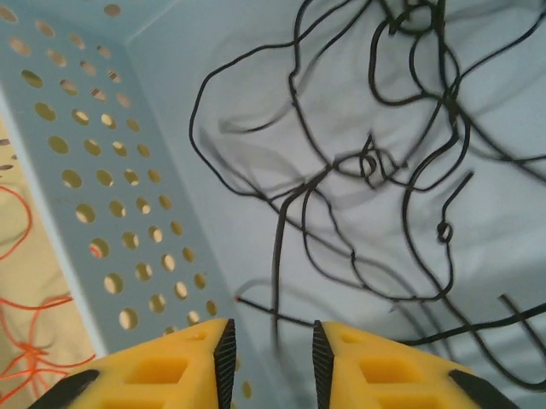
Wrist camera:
distance camera to pixel (252,328) = 7 inches
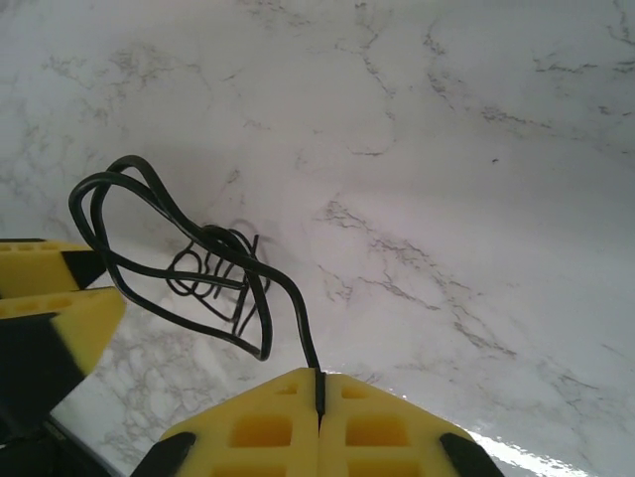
distance camera to pixel (108,402) = 14 inches
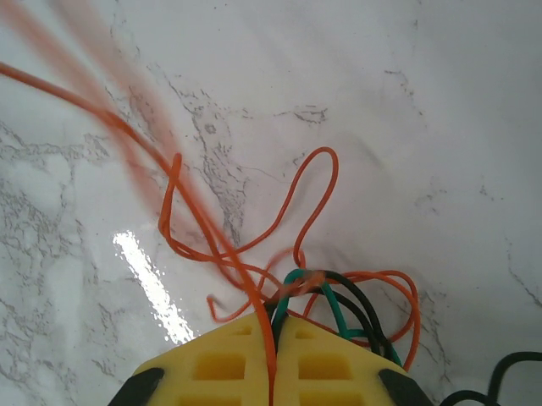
distance camera to pixel (23,251) = 6 inches
